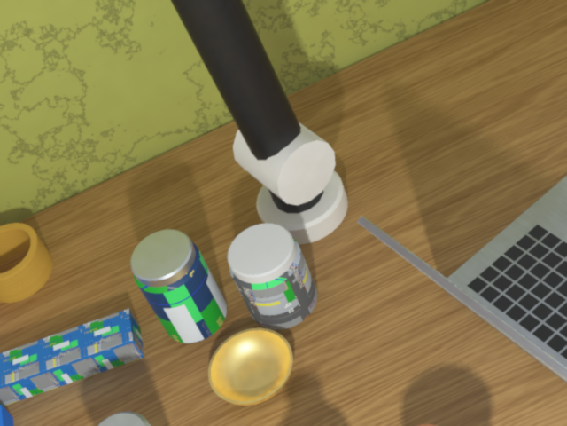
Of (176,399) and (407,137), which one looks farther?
(407,137)

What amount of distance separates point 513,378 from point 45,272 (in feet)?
2.003

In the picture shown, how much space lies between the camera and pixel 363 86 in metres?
1.412

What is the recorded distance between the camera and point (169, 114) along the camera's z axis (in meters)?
1.404

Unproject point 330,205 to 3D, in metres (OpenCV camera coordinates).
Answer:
(0.056, -0.009, 1.238)

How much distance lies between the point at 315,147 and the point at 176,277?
0.709 ft

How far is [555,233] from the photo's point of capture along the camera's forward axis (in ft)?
3.773

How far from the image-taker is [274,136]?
45.16 inches

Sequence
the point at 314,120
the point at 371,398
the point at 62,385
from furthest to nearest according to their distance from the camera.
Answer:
the point at 314,120, the point at 62,385, the point at 371,398

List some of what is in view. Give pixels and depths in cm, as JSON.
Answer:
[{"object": "jar", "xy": [178, 286], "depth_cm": 112.3}]

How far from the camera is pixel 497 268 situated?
1.140 m

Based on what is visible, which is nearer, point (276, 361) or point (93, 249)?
point (276, 361)

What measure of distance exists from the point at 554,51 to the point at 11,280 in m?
0.757

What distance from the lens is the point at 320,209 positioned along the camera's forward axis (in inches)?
48.74

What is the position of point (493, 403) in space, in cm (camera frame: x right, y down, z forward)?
(21.3, 19.2, 104.8)

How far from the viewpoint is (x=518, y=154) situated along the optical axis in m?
1.256

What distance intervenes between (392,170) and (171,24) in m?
0.336

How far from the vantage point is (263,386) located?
1132mm
